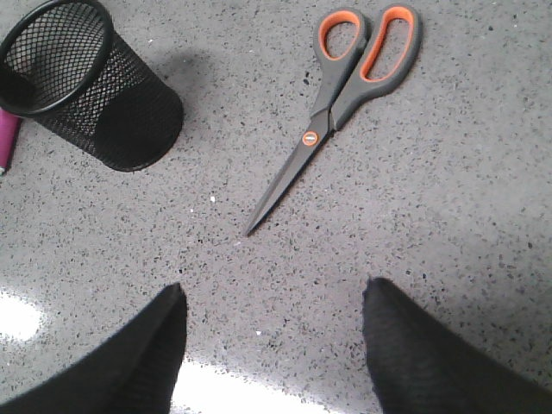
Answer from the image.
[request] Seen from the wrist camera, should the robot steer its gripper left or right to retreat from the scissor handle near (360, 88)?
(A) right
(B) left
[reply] (B) left
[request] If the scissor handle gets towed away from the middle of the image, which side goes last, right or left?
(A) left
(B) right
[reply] (A) left
